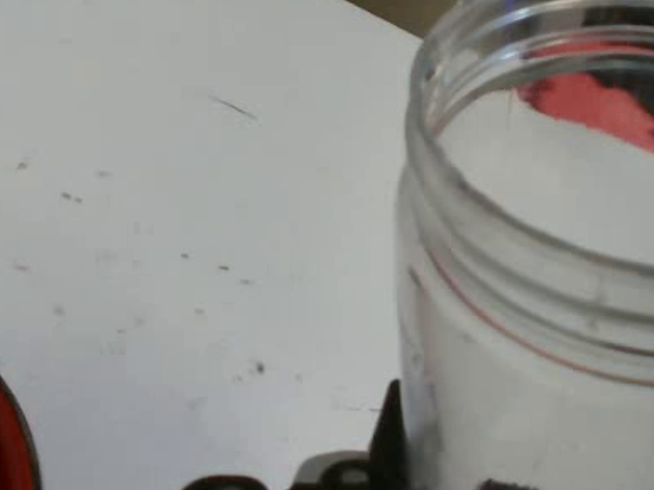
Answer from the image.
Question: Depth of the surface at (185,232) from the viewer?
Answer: 0.457 m

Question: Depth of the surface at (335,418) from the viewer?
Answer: 0.415 m

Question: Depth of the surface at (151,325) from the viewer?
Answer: 0.412 m

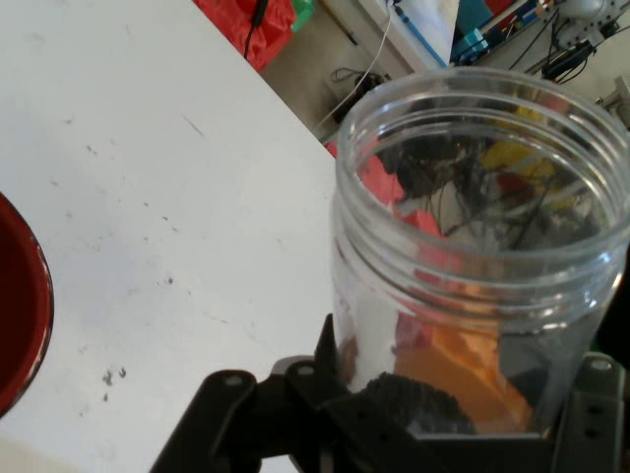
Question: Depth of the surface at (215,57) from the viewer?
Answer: 0.621 m

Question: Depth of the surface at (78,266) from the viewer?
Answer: 0.381 m

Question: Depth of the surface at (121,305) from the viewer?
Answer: 0.391 m

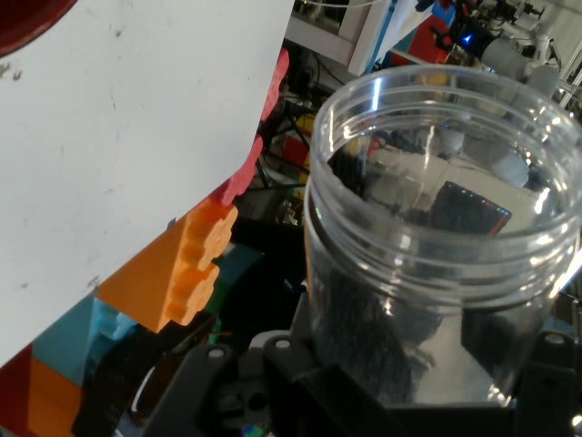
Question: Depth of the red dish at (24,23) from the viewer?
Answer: 0.195 m

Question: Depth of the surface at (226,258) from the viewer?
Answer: 1.764 m

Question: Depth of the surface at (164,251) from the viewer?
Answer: 0.897 m

